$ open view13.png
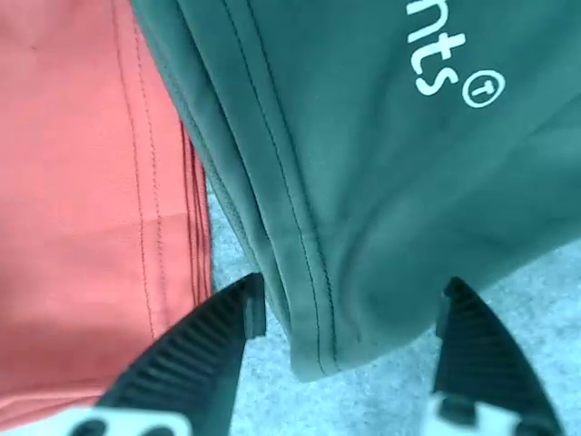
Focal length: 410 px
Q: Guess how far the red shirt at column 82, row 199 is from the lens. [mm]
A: Approximately 154mm.
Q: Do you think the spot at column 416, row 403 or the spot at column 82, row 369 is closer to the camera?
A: The spot at column 82, row 369.
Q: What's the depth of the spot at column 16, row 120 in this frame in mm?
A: Approximately 145mm.
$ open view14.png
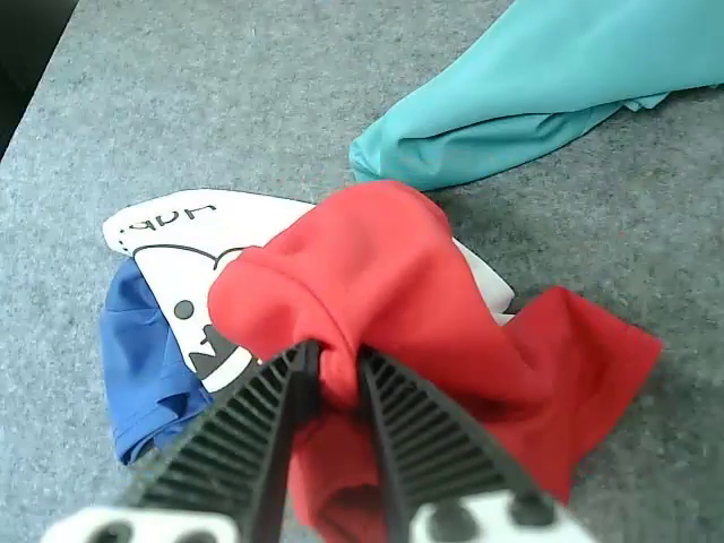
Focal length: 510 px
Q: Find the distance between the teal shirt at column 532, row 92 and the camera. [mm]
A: Approximately 269mm.
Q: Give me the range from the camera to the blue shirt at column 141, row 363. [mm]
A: Approximately 299mm.
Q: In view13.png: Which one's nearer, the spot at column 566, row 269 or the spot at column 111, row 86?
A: The spot at column 111, row 86.
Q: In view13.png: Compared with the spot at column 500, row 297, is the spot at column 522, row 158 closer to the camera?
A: Yes.
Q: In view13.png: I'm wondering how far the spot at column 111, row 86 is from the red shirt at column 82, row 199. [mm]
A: Approximately 43mm.
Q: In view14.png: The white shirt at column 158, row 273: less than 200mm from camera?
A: No.
